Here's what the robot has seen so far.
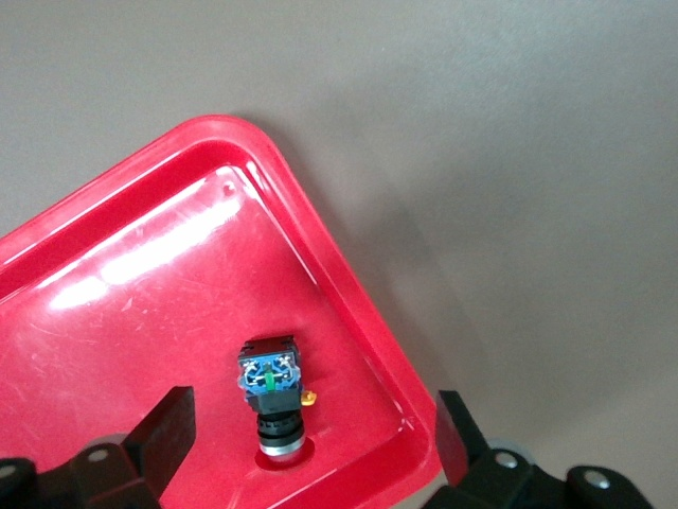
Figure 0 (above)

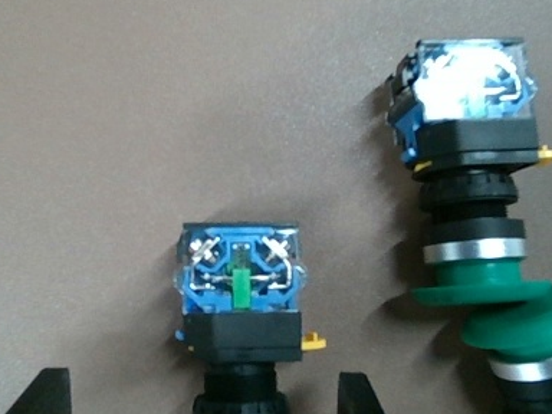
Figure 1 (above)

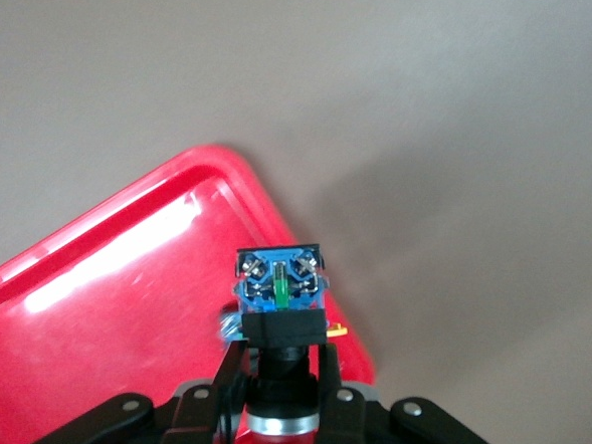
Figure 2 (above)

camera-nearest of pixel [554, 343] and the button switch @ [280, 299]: The button switch @ [280, 299].
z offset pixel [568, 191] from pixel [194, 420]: 26.6 cm.
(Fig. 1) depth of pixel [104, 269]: 17.6 cm.
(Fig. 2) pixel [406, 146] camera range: 34.7 cm.
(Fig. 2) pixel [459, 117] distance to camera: 34.9 cm.
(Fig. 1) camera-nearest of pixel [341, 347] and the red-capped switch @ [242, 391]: The red-capped switch @ [242, 391].
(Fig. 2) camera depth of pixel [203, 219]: 33.4 cm.
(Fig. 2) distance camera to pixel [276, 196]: 34.0 cm.
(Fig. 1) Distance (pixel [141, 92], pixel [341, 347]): 10.6 cm.
